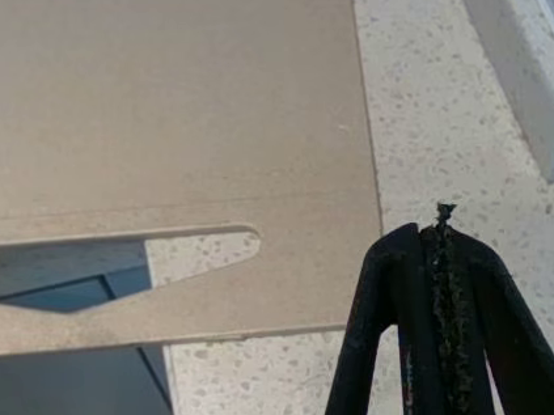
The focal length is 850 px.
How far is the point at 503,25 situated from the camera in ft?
1.163

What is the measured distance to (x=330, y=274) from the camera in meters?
0.329

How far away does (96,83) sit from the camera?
39.1 centimetres

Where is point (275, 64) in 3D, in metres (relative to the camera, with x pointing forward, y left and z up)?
(0.391, 0.000, 0.063)

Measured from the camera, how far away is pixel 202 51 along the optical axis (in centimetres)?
39.7

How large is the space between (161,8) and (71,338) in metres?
0.171

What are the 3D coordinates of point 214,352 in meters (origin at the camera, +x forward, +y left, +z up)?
(0.317, 0.023, -0.056)

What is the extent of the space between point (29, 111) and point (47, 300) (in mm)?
87

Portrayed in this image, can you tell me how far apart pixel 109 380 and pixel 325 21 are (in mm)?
242

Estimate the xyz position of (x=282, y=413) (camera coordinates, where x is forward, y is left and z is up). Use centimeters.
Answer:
(30.1, -0.2, -7.5)

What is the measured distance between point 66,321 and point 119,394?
7.88 inches

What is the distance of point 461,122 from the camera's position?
14.49 inches

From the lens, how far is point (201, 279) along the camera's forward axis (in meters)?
0.333

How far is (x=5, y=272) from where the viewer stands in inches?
13.81

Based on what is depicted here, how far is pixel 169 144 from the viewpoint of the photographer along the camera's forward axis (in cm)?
37.0

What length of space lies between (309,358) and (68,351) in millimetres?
92

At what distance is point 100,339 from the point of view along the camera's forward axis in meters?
0.322

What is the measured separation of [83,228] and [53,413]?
0.221 meters
